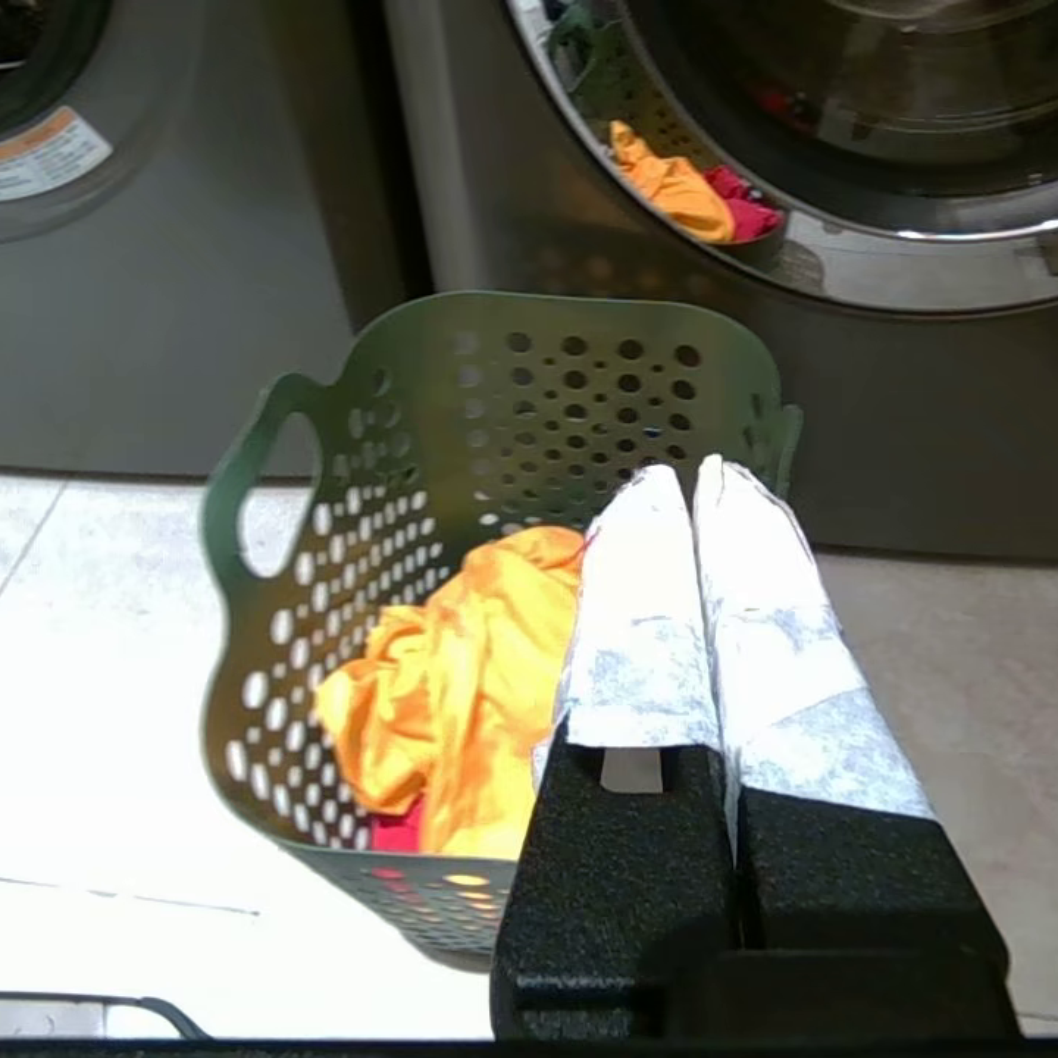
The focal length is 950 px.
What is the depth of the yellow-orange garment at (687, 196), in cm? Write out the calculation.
Real size: about 10.2 cm
Endpoints: (610, 133), (733, 233)
Size in pixels = sqrt((733 - 610)^2 + (233 - 133)^2) = 159 px
Depth = focal length * real size / size in pixels = 950 * 10.2 / 159 = 60.9 cm
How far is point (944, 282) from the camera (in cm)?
62.8
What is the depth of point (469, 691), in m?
0.621
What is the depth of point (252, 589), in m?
0.505
